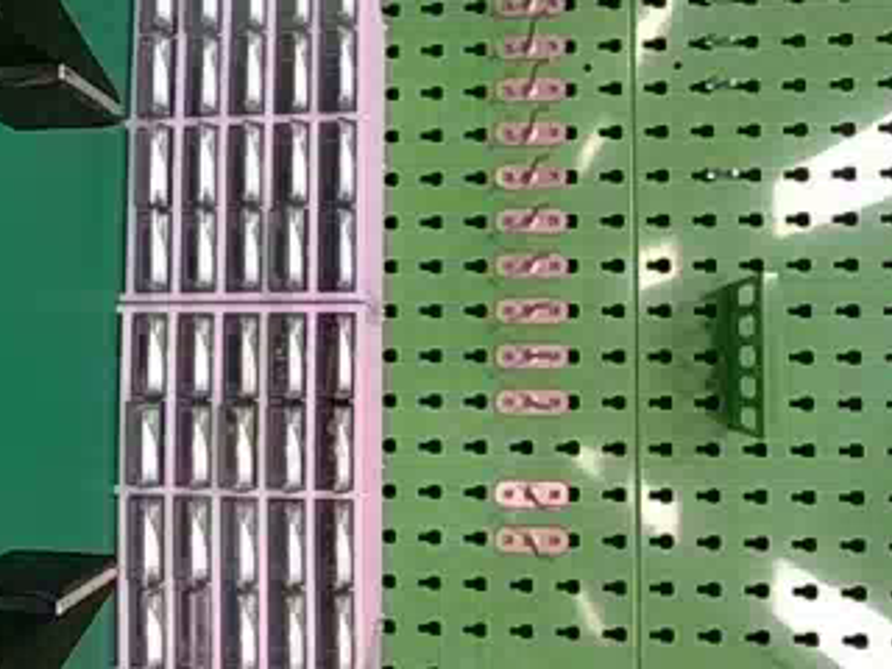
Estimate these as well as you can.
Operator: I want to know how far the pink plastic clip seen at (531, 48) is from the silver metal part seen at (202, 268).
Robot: 43.8 cm
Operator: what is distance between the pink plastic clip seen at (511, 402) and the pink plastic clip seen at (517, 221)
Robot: 20.0 cm
